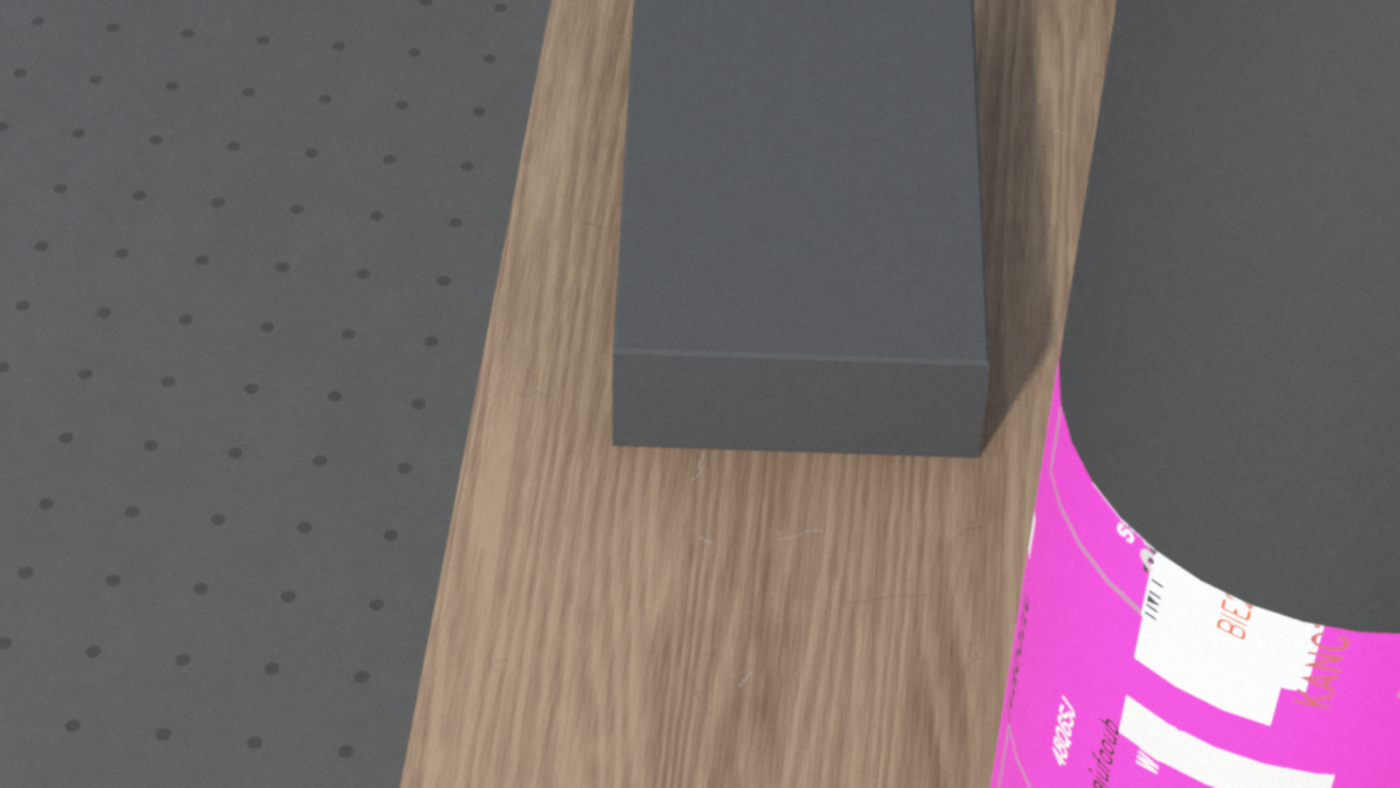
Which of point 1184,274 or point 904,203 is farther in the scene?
point 904,203

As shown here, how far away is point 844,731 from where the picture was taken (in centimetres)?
61.7

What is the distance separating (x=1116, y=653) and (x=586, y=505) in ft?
0.655

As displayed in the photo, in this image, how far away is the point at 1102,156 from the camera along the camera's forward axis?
42.8cm

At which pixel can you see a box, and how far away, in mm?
(802, 229), 663 mm

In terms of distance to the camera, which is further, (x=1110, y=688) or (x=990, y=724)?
(x=990, y=724)

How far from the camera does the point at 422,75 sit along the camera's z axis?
198.7 cm

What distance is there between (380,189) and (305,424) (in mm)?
190

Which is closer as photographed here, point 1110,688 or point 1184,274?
point 1184,274

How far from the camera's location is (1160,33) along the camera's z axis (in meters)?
0.401

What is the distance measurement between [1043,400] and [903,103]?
2.83 inches

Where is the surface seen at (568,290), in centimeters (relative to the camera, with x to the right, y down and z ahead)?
(-2.9, -2.3, 69.2)

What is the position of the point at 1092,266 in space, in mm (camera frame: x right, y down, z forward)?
(54, -18, 440)

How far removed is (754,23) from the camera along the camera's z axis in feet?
2.309

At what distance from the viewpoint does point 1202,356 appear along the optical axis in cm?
41.7

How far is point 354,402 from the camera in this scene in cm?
180.9

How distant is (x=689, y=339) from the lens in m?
0.642

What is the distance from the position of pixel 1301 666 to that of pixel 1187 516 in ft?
0.096
